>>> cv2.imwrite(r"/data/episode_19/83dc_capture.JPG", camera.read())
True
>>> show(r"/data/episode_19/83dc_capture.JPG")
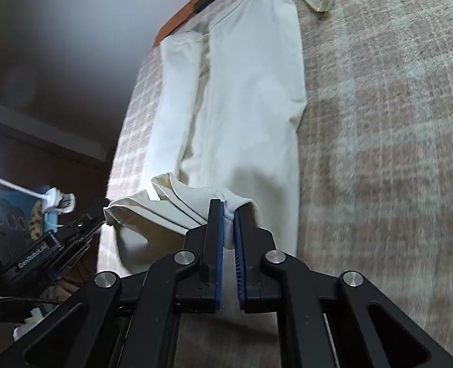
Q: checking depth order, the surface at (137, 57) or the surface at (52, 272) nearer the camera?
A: The surface at (52, 272).
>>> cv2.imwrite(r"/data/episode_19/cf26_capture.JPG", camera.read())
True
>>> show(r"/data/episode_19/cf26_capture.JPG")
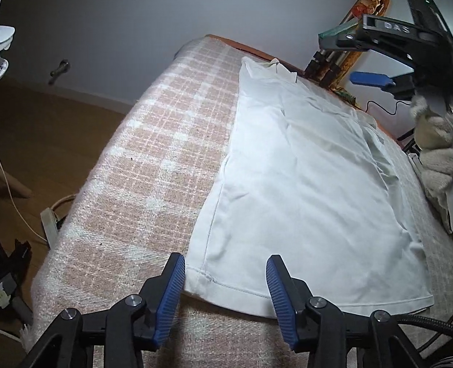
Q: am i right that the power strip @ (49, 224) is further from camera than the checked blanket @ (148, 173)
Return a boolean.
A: True
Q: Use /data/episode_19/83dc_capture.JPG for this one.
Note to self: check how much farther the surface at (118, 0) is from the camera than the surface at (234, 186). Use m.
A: About 0.208 meters.
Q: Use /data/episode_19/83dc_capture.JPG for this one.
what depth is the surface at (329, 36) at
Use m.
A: About 0.154 meters.
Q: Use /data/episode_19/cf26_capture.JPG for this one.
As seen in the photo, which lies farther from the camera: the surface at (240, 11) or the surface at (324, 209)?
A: The surface at (240, 11).
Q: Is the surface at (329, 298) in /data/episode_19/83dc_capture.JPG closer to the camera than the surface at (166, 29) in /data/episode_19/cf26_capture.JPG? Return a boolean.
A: True
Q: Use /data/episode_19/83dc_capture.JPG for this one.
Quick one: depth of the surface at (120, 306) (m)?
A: About 0.068 meters.
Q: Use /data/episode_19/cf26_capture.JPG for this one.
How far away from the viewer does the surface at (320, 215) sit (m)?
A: About 0.203 meters.
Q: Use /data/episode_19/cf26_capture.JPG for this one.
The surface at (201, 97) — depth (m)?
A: About 0.262 meters.
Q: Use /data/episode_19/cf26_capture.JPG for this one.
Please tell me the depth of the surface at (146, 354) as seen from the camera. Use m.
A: About 0.097 meters.
